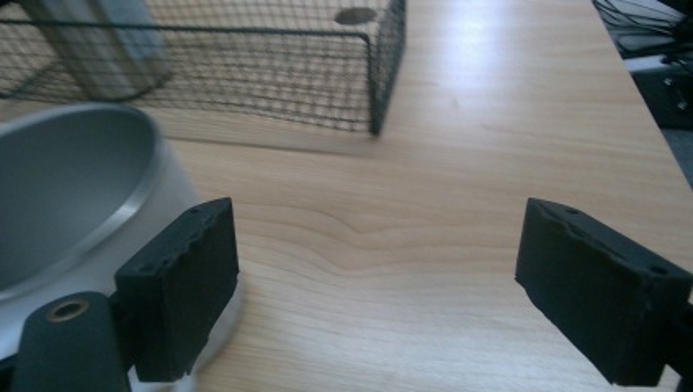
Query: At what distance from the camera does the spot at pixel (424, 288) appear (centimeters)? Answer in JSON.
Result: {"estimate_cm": 18.6}
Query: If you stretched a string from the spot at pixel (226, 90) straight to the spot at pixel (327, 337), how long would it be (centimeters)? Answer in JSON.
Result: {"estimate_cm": 24.5}
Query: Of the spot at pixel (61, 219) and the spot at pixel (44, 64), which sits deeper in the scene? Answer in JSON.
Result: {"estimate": "spot at pixel (44, 64)"}
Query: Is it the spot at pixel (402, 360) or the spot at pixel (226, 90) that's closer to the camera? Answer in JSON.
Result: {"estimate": "spot at pixel (402, 360)"}
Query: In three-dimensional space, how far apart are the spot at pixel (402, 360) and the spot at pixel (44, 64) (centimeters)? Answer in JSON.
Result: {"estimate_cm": 47.7}
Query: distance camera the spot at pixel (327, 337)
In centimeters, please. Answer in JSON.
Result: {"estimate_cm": 17.3}
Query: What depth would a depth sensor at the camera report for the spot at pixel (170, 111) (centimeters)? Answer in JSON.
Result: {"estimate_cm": 31.1}
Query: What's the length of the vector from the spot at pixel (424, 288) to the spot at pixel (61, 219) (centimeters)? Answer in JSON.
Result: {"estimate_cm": 17.2}
